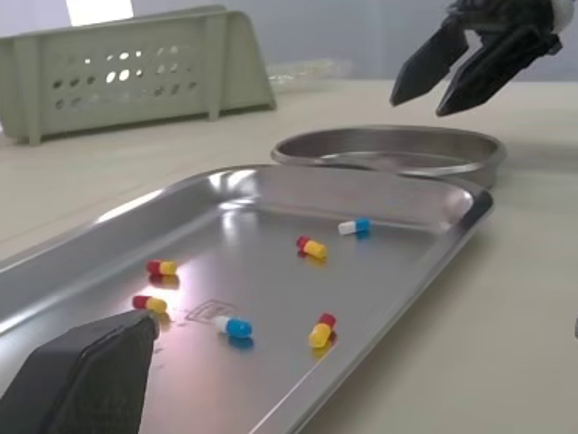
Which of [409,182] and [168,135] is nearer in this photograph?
[409,182]

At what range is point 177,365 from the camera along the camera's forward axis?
24.9 cm

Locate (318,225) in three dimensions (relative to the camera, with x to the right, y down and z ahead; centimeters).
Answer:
(1.8, 0.6, 37.6)

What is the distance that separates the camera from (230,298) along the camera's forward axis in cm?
30.1

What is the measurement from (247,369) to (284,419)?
0.233ft

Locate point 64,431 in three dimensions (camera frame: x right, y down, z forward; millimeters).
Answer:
(-25, 24, 66)

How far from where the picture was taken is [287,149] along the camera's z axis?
49.2cm

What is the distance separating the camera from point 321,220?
1.259 feet

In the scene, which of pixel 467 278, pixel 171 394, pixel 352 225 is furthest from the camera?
pixel 352 225

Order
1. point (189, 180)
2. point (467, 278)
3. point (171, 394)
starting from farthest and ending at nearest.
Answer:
point (189, 180)
point (467, 278)
point (171, 394)

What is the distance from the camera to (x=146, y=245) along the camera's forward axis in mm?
374

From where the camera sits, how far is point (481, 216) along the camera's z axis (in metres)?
0.299

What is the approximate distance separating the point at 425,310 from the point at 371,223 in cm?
10.7

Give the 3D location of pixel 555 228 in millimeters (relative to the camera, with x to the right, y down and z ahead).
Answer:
(150, 7, 337)

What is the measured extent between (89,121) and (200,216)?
35.2 cm

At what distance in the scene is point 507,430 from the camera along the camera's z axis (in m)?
0.192

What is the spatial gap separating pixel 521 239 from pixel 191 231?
0.199 metres

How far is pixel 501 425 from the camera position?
195mm

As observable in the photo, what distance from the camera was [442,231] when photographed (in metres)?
0.341

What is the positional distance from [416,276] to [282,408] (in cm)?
9.5

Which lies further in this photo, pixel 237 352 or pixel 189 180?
pixel 189 180

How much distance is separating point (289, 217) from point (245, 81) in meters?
0.347

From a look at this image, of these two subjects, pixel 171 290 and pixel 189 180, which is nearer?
pixel 171 290
